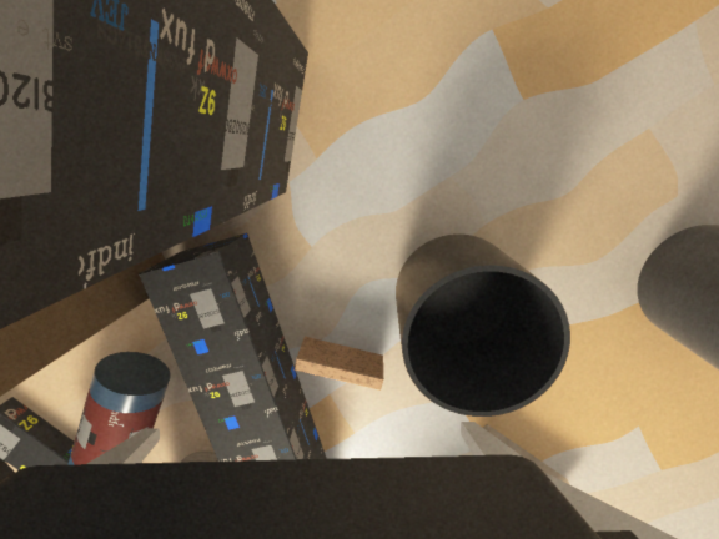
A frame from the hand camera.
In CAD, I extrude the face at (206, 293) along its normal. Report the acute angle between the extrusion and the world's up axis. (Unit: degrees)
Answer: 0 degrees
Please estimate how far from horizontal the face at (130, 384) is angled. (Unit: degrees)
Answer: 90 degrees
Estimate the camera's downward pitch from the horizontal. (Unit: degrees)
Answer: 74 degrees
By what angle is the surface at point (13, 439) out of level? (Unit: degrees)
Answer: 0 degrees
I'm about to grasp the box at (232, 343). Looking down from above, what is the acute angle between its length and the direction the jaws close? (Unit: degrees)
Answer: 74 degrees
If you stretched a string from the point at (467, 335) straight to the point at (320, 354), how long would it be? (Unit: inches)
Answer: 4 inches
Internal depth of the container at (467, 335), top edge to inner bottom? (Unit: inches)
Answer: 3 inches
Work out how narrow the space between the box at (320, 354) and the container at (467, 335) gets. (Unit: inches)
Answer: 1 inch
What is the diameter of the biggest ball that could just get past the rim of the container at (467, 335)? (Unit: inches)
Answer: 3 inches
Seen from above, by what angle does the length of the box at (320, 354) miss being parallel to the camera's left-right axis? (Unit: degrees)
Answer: 14 degrees
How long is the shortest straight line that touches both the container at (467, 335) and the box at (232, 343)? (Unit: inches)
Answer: 4 inches
